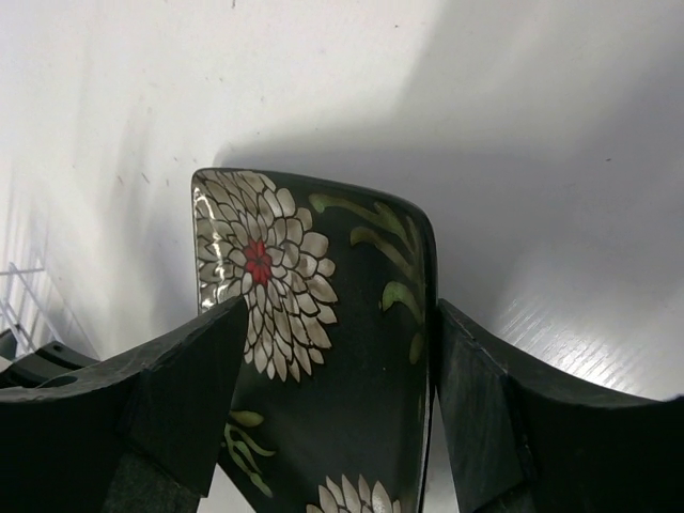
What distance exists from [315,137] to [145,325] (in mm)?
237

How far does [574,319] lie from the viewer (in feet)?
0.528

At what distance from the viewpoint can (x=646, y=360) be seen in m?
0.150

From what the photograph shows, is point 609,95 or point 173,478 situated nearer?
point 173,478

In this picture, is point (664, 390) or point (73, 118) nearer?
point (664, 390)

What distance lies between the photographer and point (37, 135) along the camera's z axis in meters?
0.409

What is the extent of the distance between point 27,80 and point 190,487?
466 millimetres

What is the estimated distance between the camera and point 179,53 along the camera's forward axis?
26.8cm

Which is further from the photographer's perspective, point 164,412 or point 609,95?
point 609,95

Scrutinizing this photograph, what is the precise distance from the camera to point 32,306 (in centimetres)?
49.6

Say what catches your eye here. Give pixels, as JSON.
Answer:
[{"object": "plate", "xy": [342, 267]}]

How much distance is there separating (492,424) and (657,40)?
136 mm

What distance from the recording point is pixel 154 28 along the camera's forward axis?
27.8 cm

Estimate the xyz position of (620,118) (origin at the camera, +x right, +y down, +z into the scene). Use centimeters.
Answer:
(9.3, -4.7, 14.3)

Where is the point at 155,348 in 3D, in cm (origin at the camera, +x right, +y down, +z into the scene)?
(-4.5, 2.2, 9.5)

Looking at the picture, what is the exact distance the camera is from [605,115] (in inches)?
5.71

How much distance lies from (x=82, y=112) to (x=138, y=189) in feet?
0.325

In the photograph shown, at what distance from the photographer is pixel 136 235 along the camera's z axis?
336 mm
